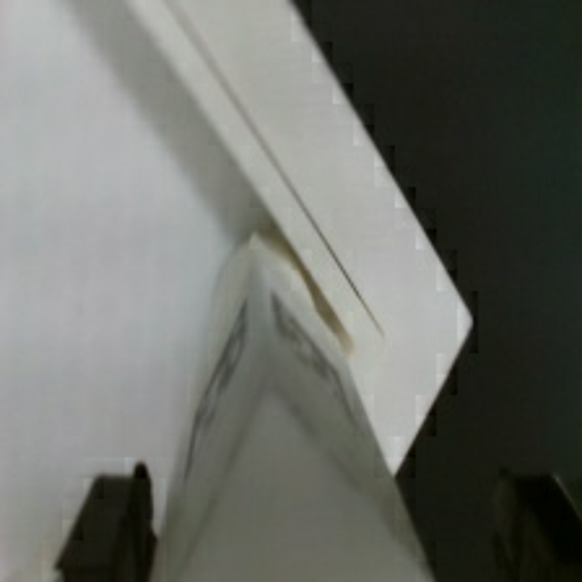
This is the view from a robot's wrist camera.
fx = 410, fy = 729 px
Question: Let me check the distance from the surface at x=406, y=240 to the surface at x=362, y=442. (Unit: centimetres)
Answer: ~5.7 centimetres

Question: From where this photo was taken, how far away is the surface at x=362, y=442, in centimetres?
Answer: I'd say 7.4 centimetres.

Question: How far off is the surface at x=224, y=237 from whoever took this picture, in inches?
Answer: Somewhere near 5.5 inches.

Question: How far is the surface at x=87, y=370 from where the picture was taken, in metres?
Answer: Somewhere near 0.139 metres.

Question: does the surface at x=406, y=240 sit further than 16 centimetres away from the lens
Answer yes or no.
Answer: no

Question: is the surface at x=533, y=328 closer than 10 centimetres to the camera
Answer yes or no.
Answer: no

